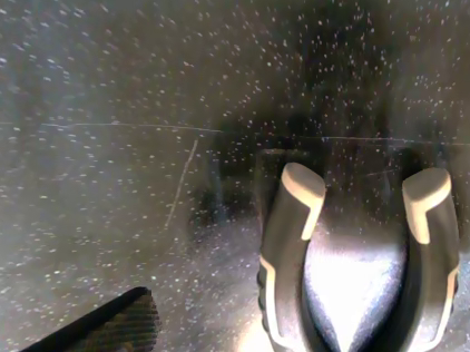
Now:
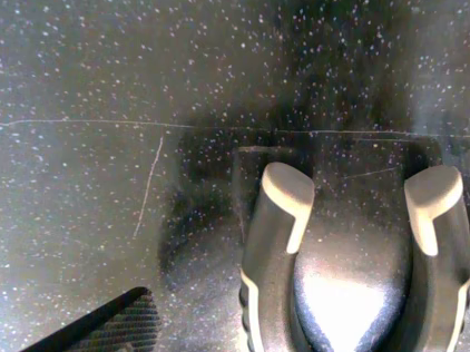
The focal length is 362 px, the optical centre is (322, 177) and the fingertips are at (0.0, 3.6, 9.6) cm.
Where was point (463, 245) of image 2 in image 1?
[452, 237]
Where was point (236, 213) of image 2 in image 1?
[256, 207]
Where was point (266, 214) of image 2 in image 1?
[284, 208]
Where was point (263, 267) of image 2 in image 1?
[280, 254]
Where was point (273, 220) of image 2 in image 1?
[290, 211]
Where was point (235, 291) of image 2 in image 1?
[251, 278]
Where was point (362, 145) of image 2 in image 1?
[366, 150]
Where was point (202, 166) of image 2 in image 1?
[228, 165]
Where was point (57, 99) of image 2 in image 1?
[110, 106]
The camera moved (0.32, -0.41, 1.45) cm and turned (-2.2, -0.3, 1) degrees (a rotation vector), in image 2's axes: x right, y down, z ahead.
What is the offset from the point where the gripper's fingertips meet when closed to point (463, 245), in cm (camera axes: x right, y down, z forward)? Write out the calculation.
In image 1: (452, 237)
Lens distortion: small
Without the rotation = (452, 237) rotated by (2.2, 0.3, -1) degrees = (454, 221)
Shift in y = 221 - 245 = -24 px
Pixels from centre = 221 - 177 = 44 px
Depth = (focal length * move down - pixels from centre * move ahead) / shift = (362 * (-0.41) - 44 * 1.45) / (-24) = (-148.42 - 63.8) / (-24) = -212.22 / (-24) = 8.8 cm
Right of the camera = (x - centre x) * depth / focal length = (463 - 322) * 8.8 / 362 = 3.4 cm
Down from the camera = (y - centre y) * depth / focal length = (245 - 177) * 8.8 / 362 = 1.7 cm
From the fingertips = (right, down, depth) - fingertips = (3.4, 1.7, 8.8) - (0.0, 3.6, 9.6) = (3.4, -1.9, -0.8) cm
Between the fingers? no
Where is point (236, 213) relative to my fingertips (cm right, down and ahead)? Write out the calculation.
In image 1: (256, 207)
Lens distortion: small
Without the rotation = (256, 207) rotated by (2.2, 0.3, -1) degrees = (259, 194)
Shift in x = 259 - 236 = 23 px
Pixels from centre = 259 - 322 = -63 px
Depth = (focal length * move right - pixels from centre * move ahead) / shift = (362 * 0.32 - (-63) * 1.45) / 23 = (115.84 - (-91.35)) / 23 = 207.19 / 23 = 9.0 cm
Right of the camera = (x - centre x) * depth / focal length = (236 - 322) * 9.0 / 362 = -2.1 cm
Down from the camera = (y - centre y) * depth / focal length = (213 - 177) * 9.0 / 362 = 0.9 cm
From the fingertips = (right, down, depth) - fingertips = (-2.1, 0.9, 9.0) - (0.0, 3.6, 9.6) = (-2.1, -2.7, -0.6) cm
Between the fingers? no
